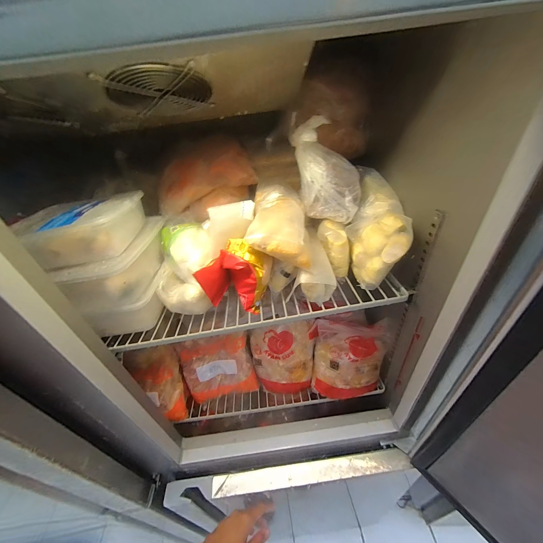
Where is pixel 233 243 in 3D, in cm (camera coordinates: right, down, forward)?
(-6.1, -4.5, 37.8)

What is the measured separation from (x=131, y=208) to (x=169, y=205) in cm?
10.6

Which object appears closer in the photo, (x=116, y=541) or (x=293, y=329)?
(x=293, y=329)

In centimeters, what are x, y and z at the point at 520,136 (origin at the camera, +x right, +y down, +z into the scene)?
(22.2, -12.0, 21.0)

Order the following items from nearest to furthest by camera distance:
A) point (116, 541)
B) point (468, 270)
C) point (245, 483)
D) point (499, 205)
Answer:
point (499, 205)
point (468, 270)
point (245, 483)
point (116, 541)

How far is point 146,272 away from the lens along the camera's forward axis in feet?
1.283

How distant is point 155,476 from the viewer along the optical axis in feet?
1.724

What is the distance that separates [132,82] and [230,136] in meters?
0.304

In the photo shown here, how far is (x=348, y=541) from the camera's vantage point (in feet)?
3.234

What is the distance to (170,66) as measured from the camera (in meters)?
0.245

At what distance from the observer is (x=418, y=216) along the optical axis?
0.353 metres

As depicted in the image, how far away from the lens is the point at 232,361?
54.5 cm

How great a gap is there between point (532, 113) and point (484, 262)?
0.459 ft

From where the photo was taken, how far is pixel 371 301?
14.66 inches

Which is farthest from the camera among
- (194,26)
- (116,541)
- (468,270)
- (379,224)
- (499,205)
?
(116,541)

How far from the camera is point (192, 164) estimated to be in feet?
1.521

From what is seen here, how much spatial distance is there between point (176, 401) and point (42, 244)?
0.395 meters

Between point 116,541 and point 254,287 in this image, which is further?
point 116,541

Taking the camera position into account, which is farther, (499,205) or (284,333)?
(284,333)

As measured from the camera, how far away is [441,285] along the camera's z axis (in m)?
0.330

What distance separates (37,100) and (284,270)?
38.1 cm

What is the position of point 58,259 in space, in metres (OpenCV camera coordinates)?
(-0.299, -0.016, 0.330)

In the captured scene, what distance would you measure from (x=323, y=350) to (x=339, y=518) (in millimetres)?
1065
